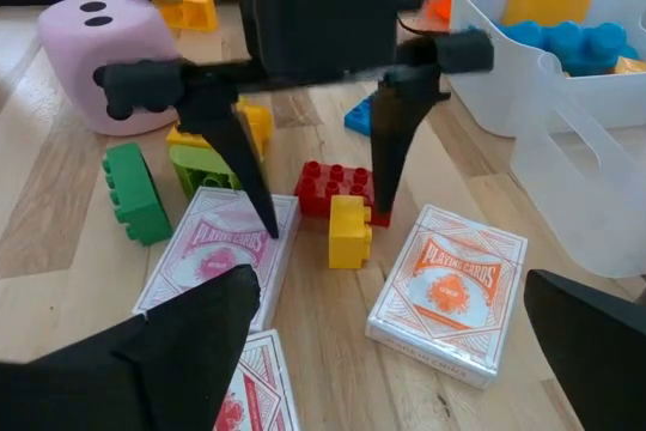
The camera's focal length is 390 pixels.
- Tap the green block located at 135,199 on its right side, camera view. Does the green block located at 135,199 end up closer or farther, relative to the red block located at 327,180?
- Farther.
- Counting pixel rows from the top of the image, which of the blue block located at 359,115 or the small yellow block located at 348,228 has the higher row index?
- The small yellow block.
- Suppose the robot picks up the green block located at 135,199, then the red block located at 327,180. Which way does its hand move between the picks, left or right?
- Right.
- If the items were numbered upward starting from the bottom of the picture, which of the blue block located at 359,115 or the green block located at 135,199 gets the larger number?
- The blue block.
